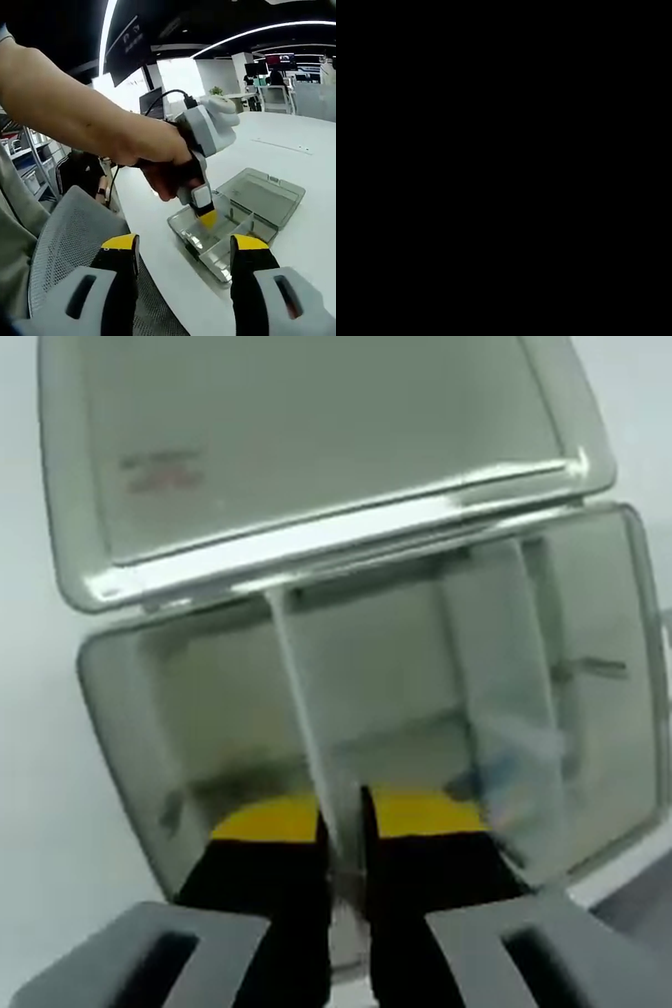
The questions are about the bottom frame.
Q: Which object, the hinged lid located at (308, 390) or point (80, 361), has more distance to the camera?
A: The hinged lid located at (308, 390) is further away.
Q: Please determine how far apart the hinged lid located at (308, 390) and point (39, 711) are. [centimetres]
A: The distance is about 13.9 cm.
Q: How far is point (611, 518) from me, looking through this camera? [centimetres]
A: Roughly 12.1 cm.
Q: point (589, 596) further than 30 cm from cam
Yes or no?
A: no
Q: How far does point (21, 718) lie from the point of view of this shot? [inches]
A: I'd say 5.5 in.
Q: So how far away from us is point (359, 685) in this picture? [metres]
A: 0.157 m or so.
